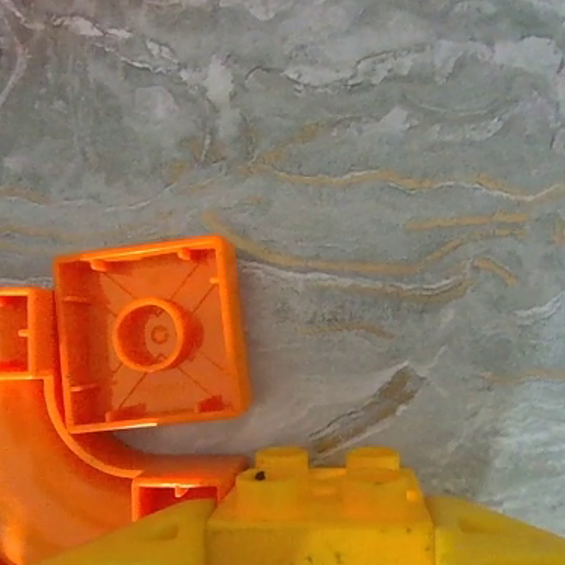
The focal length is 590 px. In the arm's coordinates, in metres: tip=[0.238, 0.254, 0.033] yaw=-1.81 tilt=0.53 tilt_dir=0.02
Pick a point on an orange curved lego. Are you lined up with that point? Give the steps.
Orange curved lego: at (9, 405)
Where the gripper would land: (318, 532)
Offset right in the image: about -0.061 m
Offset up in the image: about 0.020 m
Image right, in the arm's axes = (cos(yaw), sin(yaw)) = (cos(-1.81), sin(-1.81)) = (-0.237, -0.972)
Image up, in the arm's axes = (-sin(yaw), cos(yaw)) = (0.972, -0.237)
Move = offset right * image right + offset up * image up = -0.061 * (-0.237, -0.972) + 0.020 * (0.972, -0.237) = (0.034, 0.055) m
Goal = tip + move = (0.238, 0.254) + (0.034, 0.055) = (0.272, 0.309) m
Distance to move = sqrt(0.034^2 + 0.055^2) = 0.065 m
Lined up (within 0.02 m)? 0.065 >= 0.02, so no
